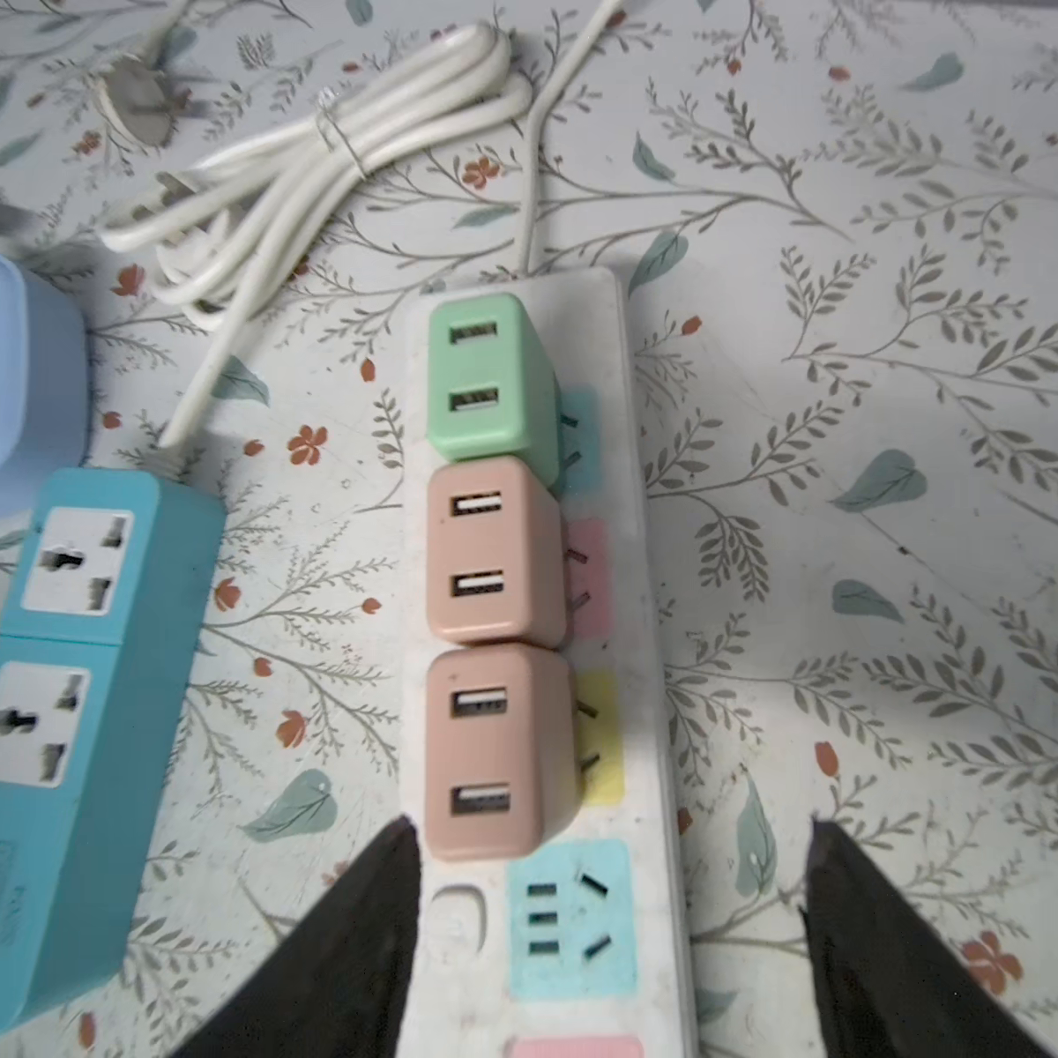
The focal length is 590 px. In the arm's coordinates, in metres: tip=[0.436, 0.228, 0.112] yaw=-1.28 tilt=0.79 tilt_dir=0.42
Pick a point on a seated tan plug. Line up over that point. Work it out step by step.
Seated tan plug: at (500, 750)
Spot straight below the gripper: (640, 799)
Gap right in the picture ≈ -0.025 m
Gap up in the picture ≈ 0.014 m
Picture right, in the arm's axes = (cos(yaw), sin(yaw)) = (cos(-1.28), sin(-1.28)) = (0.287, -0.958)
Picture up, in the arm's axes = (-sin(yaw), cos(yaw)) = (0.958, 0.287)
Move = gap right × picture right + gap up × picture up = -0.025 × (0.287, -0.958) + 0.014 × (0.958, 0.287) = (0.006, 0.028) m
New position = tip + move = (0.436, 0.228) + (0.006, 0.028) = (0.442, 0.256) m
Length of the move = √(0.006² + 0.028²) = 0.029 m
Lined up already (within 0.02 m)? 0.029 ≥ 0.02, so no
